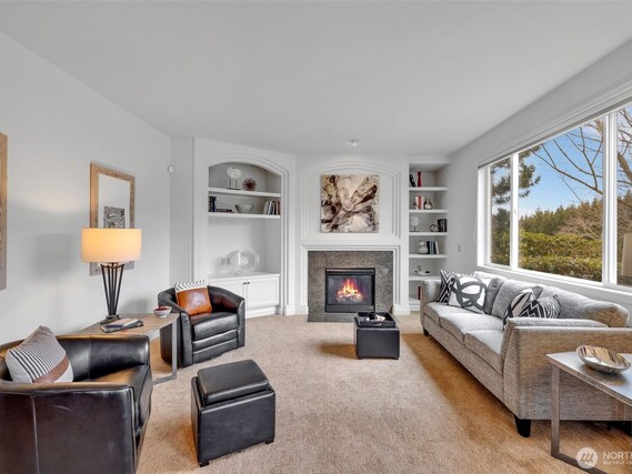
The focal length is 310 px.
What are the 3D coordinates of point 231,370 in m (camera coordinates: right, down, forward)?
(-0.54, 0.86, 2.01)

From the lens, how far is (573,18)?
1814 mm

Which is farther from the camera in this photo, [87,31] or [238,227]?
[238,227]

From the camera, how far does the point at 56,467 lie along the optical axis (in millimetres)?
1318

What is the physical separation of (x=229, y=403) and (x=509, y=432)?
181 centimetres

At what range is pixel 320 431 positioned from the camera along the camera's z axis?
6.71 ft

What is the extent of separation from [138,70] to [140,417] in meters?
2.46

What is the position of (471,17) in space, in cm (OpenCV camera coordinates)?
(91, -129, 181)

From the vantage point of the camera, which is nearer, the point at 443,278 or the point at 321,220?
the point at 443,278

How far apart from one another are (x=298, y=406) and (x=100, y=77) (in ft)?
10.1

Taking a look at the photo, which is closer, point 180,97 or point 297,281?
point 180,97

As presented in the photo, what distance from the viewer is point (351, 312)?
4933 millimetres

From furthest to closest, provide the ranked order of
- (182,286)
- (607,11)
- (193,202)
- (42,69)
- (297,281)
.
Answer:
(297,281), (193,202), (182,286), (42,69), (607,11)

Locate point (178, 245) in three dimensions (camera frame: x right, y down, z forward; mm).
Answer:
(-1848, 121, 4236)

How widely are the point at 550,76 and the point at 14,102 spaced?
3.96 meters

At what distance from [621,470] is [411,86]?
2.90 metres

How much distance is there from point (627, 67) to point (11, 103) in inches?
164

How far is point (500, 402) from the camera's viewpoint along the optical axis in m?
2.39

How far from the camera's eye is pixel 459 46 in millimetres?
2087

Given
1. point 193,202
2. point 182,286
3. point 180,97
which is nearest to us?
point 180,97

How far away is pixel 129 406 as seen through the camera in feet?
4.57

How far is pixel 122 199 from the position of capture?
332cm

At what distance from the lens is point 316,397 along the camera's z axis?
97.4 inches
